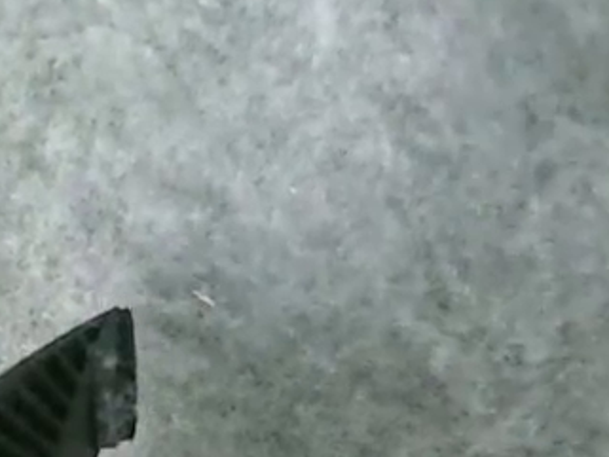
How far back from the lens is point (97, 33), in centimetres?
12

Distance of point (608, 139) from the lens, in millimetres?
143

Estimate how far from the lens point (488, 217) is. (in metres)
0.14

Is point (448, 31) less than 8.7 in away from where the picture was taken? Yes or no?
yes

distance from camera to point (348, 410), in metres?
0.14

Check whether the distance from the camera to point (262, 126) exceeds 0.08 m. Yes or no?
yes

